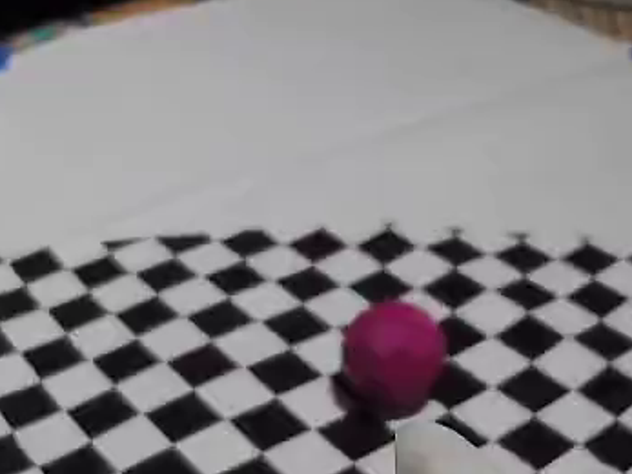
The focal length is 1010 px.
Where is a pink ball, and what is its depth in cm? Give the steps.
Pixel: (394, 343)
Opposite edges: (368, 401), (415, 306)
Apparent size = √((415 − 368)² + (401 − 306)²) = 106 px
Actual size ≈ 3.3 cm
Distance = focal length × actual size ÷ apparent size = 1010 × 3.3 ÷ 106 = 31.4 cm
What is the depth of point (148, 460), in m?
0.303
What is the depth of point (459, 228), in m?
0.419
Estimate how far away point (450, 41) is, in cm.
61.8
